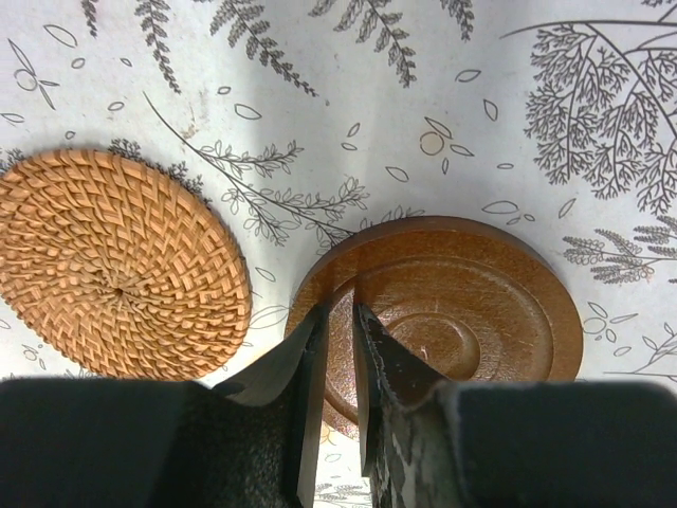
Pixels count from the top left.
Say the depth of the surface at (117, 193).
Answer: 14.1 centimetres or so.
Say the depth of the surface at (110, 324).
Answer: 17.1 centimetres or so.
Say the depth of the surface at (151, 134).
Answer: 13.6 centimetres or so.
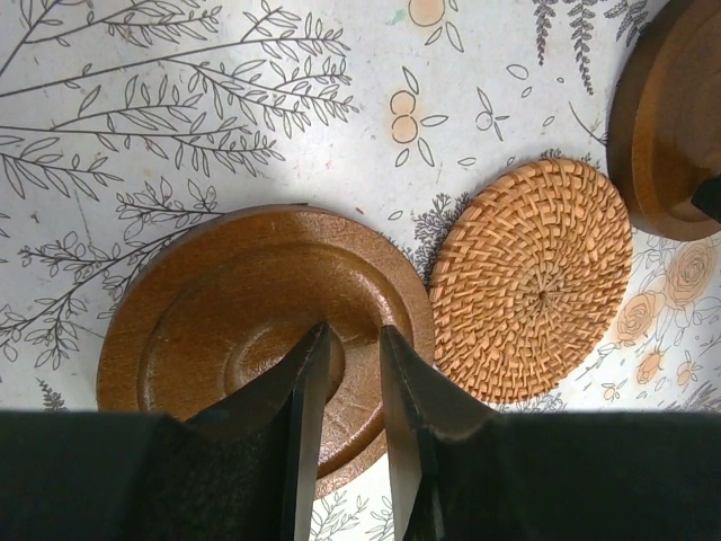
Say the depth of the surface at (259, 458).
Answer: 5.2 centimetres or so.
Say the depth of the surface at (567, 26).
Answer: 15.4 centimetres or so.
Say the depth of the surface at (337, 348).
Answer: 15.0 centimetres or so.
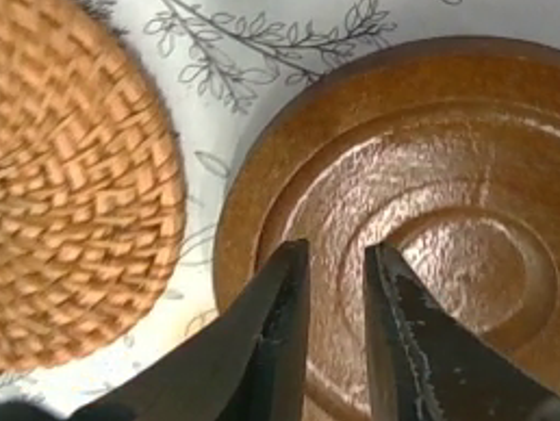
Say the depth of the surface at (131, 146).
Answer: 18.4 centimetres or so.
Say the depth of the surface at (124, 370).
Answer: 22.1 centimetres or so.
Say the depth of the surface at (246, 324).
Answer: 10.3 centimetres or so.
